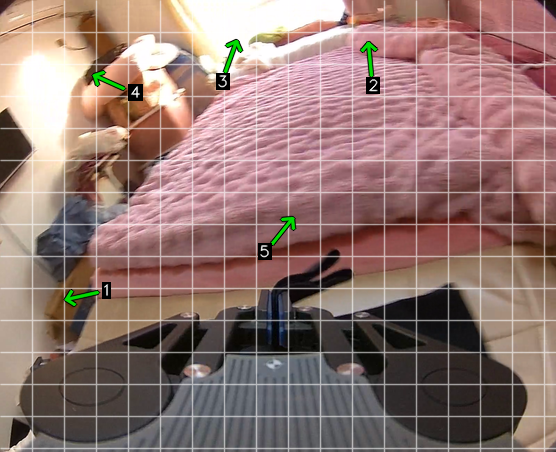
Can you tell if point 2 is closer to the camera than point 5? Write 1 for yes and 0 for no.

0

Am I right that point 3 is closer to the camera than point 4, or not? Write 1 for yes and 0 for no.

0

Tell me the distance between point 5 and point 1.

144.9 cm

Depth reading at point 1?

110.9 cm

